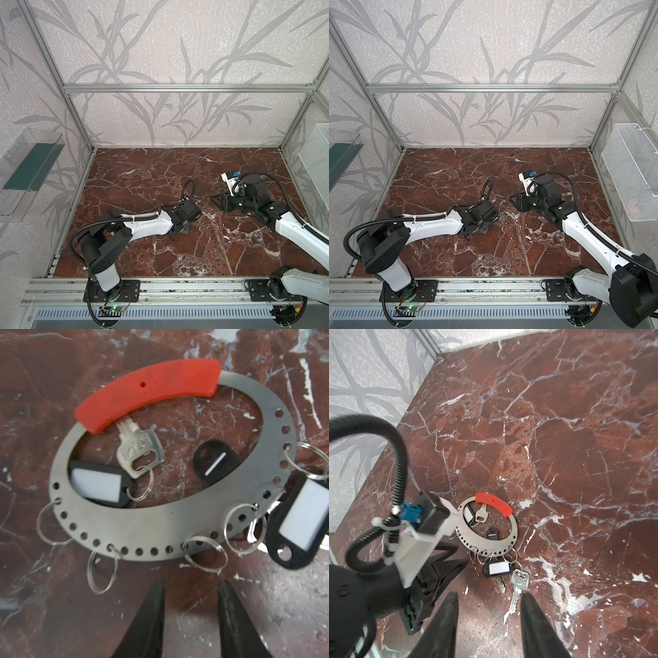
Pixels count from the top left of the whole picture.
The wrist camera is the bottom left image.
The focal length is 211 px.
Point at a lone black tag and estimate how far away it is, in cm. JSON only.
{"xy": [216, 461], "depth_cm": 11.1}
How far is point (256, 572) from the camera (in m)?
0.111
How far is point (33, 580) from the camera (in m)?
0.124
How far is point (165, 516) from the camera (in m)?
0.112
